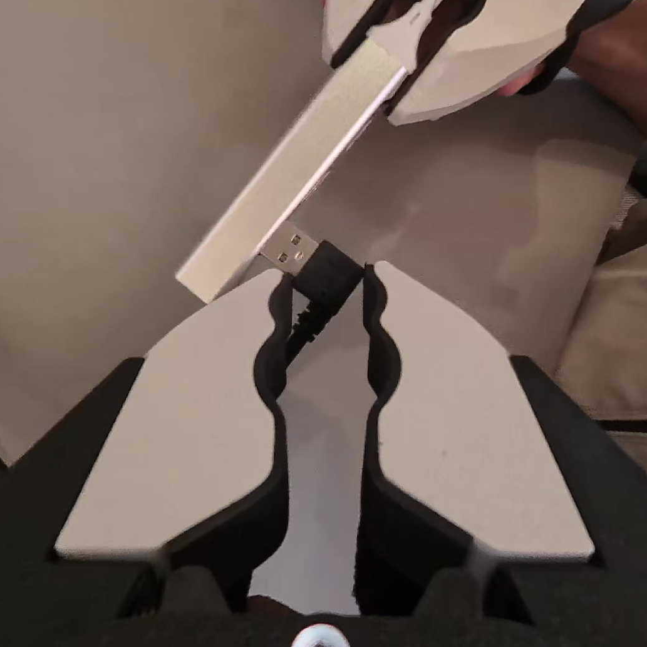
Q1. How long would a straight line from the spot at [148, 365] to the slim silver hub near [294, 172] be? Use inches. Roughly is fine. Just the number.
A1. 3

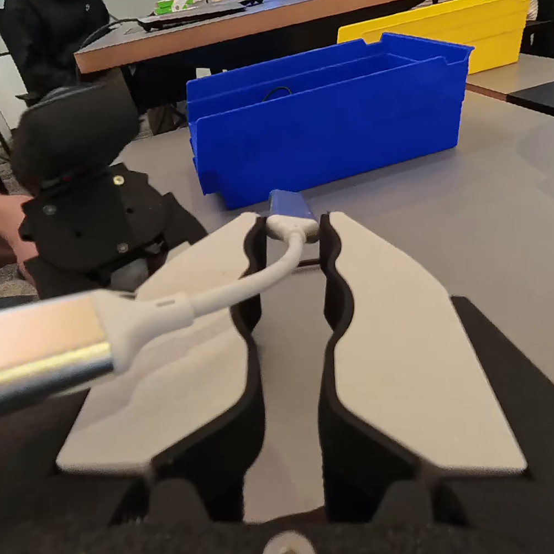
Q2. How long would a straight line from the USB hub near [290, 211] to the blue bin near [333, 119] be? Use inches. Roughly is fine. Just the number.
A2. 13

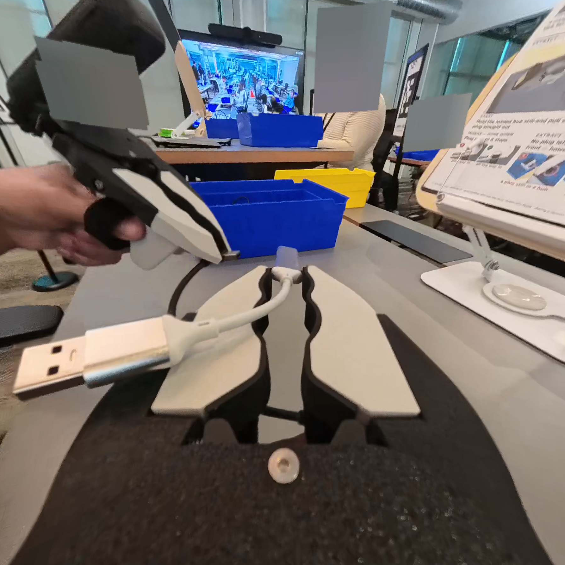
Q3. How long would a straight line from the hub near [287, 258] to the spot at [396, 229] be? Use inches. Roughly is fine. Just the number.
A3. 23

